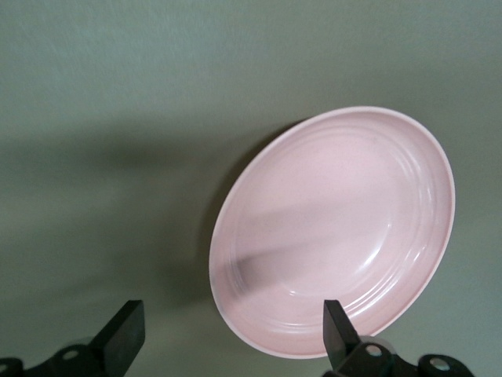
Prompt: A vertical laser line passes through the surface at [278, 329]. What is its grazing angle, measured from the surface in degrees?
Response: 50 deg

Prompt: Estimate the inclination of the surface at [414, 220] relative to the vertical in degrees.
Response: 59 deg

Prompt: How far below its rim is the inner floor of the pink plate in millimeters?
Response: 23 mm

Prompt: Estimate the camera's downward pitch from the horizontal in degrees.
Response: 66 deg

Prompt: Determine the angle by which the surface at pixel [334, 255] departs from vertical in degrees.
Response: 89 deg

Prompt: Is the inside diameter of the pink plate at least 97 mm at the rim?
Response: yep

